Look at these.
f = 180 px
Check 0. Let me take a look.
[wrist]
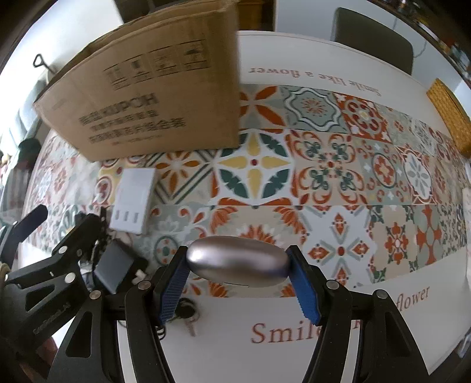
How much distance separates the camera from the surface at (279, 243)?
17.0 cm
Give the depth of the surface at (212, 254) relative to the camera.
9.6 cm
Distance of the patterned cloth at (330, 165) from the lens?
19.1 cm
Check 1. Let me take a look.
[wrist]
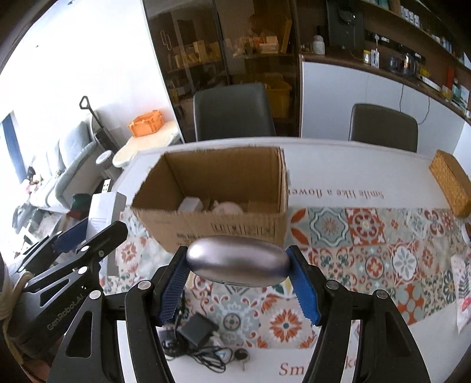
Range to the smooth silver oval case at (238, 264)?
9.3 cm
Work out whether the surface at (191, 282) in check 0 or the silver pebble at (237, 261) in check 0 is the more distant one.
the surface at (191, 282) in check 0
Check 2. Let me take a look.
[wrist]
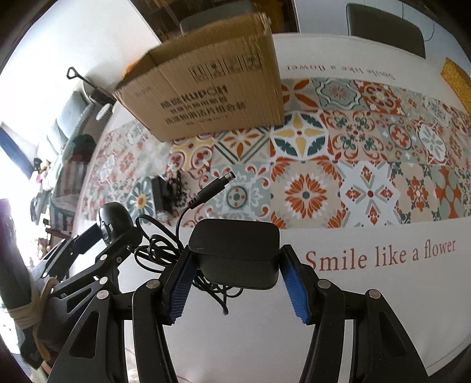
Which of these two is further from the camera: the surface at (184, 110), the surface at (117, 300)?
the surface at (184, 110)
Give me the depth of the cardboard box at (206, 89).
19.3 cm
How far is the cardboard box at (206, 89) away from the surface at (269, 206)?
17.1 cm
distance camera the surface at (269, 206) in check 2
22.7 cm
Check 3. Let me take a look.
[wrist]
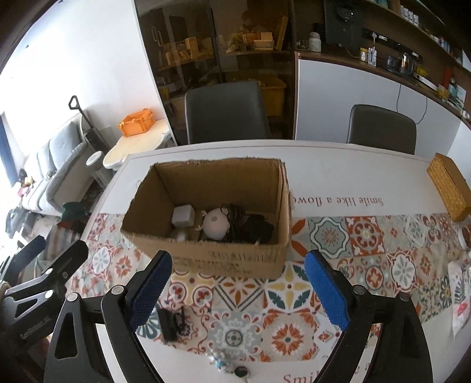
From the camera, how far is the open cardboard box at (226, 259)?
22.8 cm
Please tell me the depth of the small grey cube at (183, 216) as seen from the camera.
36.1 cm
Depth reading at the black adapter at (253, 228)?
33.1 cm
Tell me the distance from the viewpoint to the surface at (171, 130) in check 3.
115.6 cm
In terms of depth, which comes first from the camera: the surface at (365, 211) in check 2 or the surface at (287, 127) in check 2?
the surface at (365, 211) in check 2
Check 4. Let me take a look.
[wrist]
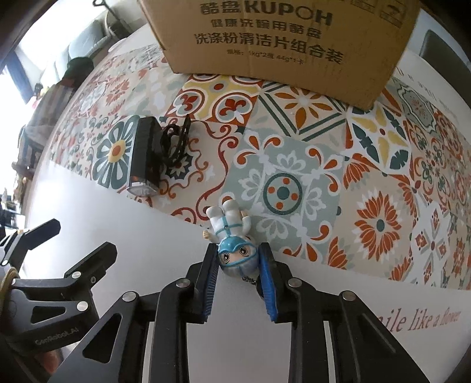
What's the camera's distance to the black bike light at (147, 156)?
12.8 cm
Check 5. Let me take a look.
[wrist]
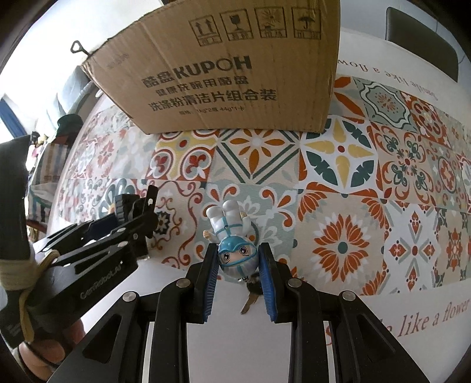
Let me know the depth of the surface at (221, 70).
11.2 cm
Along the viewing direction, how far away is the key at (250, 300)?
14.1 cm
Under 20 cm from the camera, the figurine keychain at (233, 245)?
yep
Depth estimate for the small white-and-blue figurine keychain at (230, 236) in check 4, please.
11.1 cm
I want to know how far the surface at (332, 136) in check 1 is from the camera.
94.9 cm
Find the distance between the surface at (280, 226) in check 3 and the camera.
29.9 cm
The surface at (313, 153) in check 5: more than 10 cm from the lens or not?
yep
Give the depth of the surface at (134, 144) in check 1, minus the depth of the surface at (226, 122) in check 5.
112.9 cm
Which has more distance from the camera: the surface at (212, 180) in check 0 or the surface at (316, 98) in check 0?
the surface at (316, 98) in check 0
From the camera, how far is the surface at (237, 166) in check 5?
18.1 cm
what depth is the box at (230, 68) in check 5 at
11.0 cm
